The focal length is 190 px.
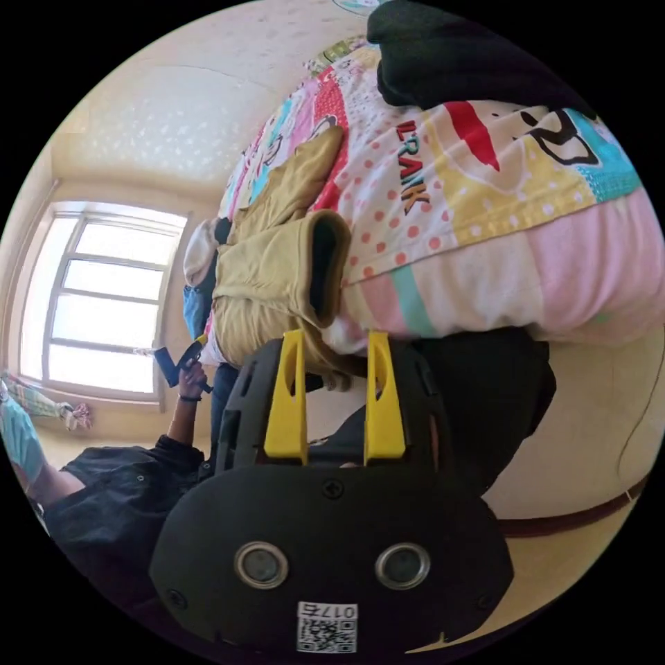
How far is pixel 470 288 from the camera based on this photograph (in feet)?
0.374

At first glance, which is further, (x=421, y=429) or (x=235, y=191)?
(x=235, y=191)

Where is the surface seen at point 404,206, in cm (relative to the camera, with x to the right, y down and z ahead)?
(5.9, -10.9, 13.0)

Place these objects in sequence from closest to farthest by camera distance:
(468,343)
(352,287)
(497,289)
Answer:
1. (497,289)
2. (468,343)
3. (352,287)

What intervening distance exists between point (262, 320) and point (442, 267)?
0.272 metres

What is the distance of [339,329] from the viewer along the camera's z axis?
21.3cm

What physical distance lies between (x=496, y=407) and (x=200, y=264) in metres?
0.989

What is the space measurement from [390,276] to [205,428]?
216.9 cm

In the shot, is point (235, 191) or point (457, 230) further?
point (235, 191)

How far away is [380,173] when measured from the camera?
0.135 metres

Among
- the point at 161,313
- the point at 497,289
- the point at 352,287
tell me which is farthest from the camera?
the point at 161,313

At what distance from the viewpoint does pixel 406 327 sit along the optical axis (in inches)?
6.24

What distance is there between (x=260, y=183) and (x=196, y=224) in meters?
1.765

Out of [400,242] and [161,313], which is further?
[161,313]

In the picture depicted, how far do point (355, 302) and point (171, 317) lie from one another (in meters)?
2.005

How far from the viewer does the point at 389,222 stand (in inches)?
5.57

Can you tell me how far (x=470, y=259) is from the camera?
4.19 inches

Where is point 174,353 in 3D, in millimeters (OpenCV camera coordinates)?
(-1487, 134, 1470)

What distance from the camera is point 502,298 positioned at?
0.101 m

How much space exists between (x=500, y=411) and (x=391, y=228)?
6.70 inches

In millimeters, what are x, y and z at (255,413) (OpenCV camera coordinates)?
(-30, 29, 70)

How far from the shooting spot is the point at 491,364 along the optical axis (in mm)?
120

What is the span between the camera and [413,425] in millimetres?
66
